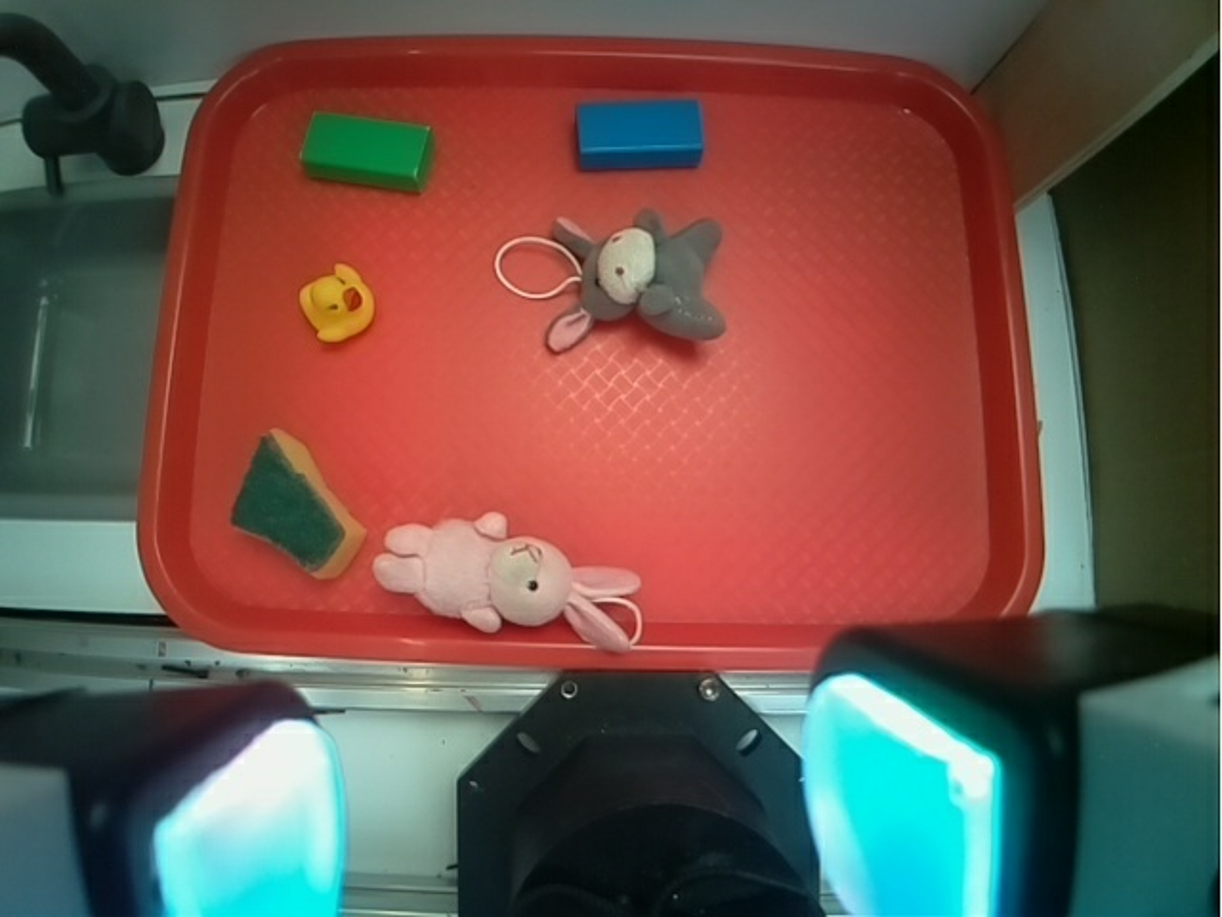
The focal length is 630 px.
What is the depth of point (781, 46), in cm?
31.0
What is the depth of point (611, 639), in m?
0.266
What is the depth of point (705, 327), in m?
0.273
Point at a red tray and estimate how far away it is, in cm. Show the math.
Pixel: (953, 344)
Opposite edges: (160, 344), (1028, 362)
Size in the image = √((1028 − 160)² + (362 − 344)²) = 868 px
Physical size ≈ 40.9 cm
Distance from the camera = focal length × physical size ÷ size in the image = 630 × 40.9 ÷ 868 = 29.7 cm
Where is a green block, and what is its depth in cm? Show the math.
Pixel: (363, 151)
Opposite edges: (362, 184), (371, 119)
Size in the image = √((371 − 362)² + (184 − 119)²) = 66 px
Physical size ≈ 3.3 cm
Distance from the camera = focal length × physical size ÷ size in the image = 630 × 3.3 ÷ 66 = 31.5 cm
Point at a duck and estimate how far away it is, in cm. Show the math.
Pixel: (337, 306)
Opposite edges: (320, 277), (357, 335)
Size in the image = √((357 − 320)² + (335 − 277)²) = 69 px
Physical size ≈ 3.0 cm
Distance from the camera = focal length × physical size ÷ size in the image = 630 × 3.0 ÷ 69 = 27.4 cm
